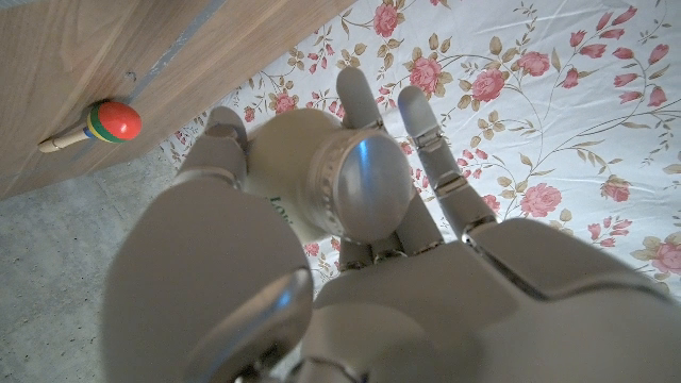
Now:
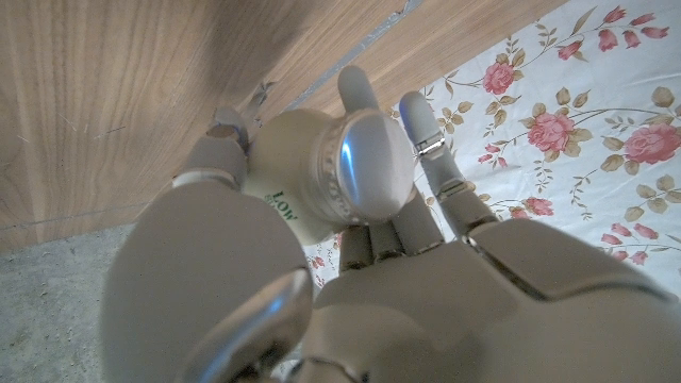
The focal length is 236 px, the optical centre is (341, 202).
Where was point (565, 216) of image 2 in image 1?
hidden
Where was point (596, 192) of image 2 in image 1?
[454, 126]
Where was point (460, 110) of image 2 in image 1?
[356, 52]
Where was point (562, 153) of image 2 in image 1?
[433, 94]
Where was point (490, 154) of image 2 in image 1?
[382, 96]
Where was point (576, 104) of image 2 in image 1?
[442, 50]
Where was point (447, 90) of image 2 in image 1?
[344, 31]
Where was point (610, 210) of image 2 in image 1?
[462, 139]
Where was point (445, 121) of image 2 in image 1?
[345, 64]
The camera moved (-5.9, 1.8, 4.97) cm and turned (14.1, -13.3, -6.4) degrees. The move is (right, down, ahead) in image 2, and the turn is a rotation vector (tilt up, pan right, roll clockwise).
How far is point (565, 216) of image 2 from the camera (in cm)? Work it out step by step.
In image 1: hidden, so can't triangulate
Depth by eye ≈ 38.5 cm
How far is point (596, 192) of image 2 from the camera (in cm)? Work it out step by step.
In image 1: (454, 126)
Lens distortion: small
Without the rotation = (454, 126) rotated by (-14.1, 13.3, 6.4) degrees = (530, 197)
Disparity in x = 530 - 596 = -66 px
Pixels from centre = 530 - 341 = 189 px
Depth = (focal length · move right - pixels from centre · move ahead) / disparity = (236 · (-5.9) - 189 · 4.97) / (-66) = (-1392.4 - 939.33) / (-66) = -2331.73 / (-66) = 35.3 cm
